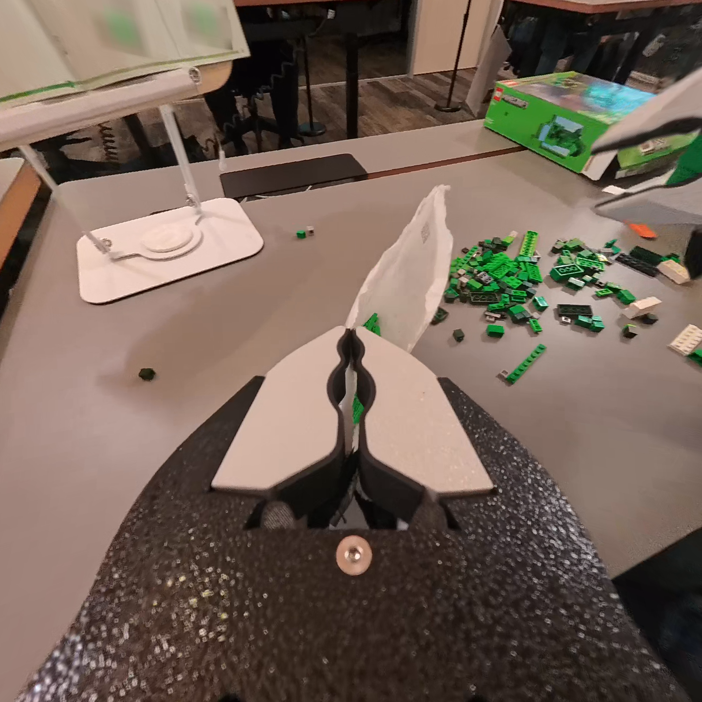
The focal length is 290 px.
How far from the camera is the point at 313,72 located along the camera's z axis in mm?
3358

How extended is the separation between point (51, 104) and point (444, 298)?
0.401 metres

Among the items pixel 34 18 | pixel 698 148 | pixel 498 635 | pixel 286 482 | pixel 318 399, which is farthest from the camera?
pixel 698 148

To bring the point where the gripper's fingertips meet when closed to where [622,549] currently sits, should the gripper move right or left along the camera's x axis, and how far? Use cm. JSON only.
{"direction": "right", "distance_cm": 19.2}

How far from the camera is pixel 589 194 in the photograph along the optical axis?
1.622 ft

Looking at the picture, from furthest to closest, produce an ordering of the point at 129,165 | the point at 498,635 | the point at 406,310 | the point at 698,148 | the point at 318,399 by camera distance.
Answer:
the point at 129,165 → the point at 698,148 → the point at 406,310 → the point at 318,399 → the point at 498,635

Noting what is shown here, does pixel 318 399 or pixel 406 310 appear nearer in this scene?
pixel 318 399

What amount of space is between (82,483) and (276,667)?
28.8cm

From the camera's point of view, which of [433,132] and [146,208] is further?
[433,132]

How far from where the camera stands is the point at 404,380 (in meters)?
0.095

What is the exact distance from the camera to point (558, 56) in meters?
2.108

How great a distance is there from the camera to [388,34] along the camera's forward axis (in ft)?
11.182

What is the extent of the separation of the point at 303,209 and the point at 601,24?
2.637m

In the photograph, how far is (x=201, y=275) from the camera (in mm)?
376

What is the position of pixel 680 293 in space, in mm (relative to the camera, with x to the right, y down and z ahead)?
(400, -70, 357)

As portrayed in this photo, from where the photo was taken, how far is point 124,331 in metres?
0.323

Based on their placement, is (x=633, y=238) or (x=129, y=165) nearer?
(x=633, y=238)

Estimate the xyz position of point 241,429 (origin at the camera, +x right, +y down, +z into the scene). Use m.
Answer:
(-0.029, 0.020, 0.077)

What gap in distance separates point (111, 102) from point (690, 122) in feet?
1.402

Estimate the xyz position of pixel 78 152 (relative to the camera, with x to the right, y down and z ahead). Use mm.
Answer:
(-2036, -1484, 2203)

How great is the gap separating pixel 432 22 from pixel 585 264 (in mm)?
4395

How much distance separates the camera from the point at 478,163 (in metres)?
0.562

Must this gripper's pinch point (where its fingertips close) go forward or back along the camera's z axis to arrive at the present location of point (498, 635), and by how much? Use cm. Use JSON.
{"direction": "back", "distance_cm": 10.2}

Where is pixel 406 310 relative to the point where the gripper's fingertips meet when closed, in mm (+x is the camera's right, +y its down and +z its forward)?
(28, -12, 9)

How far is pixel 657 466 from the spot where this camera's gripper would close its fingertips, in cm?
28.8

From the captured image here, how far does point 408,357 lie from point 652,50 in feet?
17.520

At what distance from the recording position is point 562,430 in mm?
259
